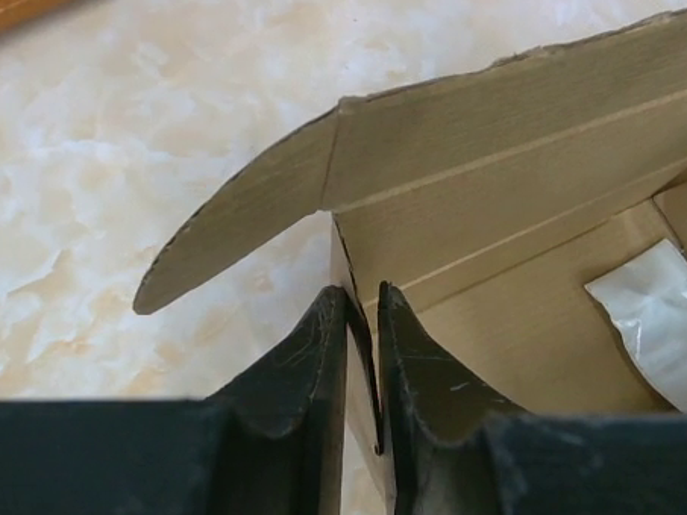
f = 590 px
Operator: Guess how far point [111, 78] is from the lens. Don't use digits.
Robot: Twenty-six centimetres
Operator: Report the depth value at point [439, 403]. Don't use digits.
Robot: Eight centimetres
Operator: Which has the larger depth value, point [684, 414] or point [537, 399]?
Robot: Point [537, 399]
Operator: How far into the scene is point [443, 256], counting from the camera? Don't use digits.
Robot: Twenty centimetres
